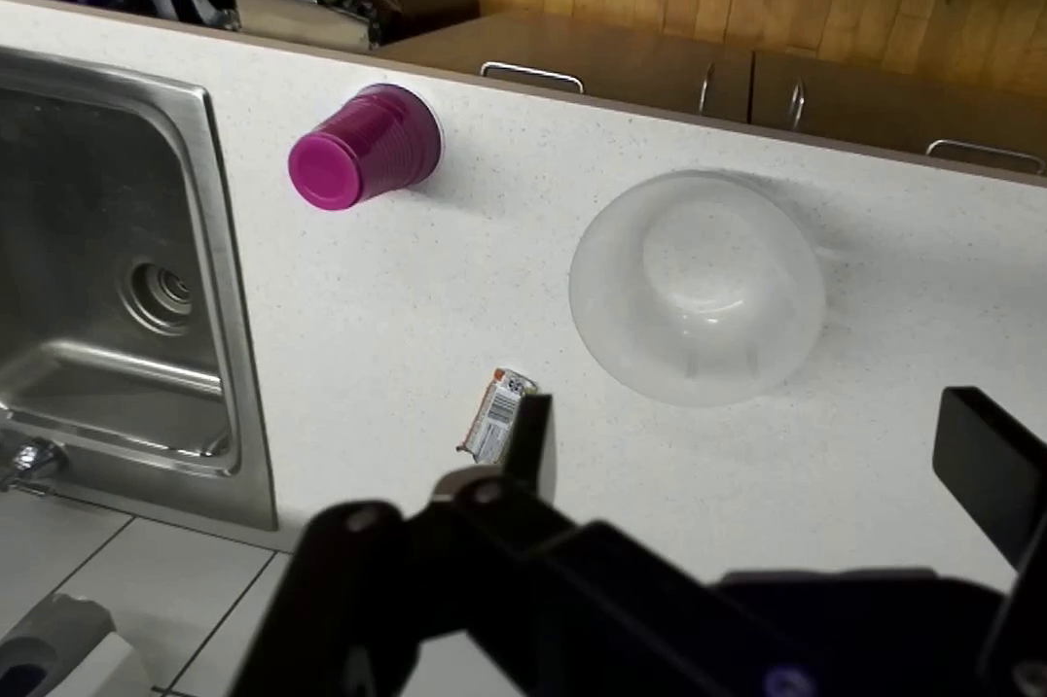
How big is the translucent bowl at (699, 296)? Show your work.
Actual size ≈ 19.4 cm
Opposite edges: (586, 345), (804, 237)
Size in the image = √((804 - 586)² + (345 - 237)²) = 243 px
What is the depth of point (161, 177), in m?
0.832
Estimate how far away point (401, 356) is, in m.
0.739
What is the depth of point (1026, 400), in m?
0.639
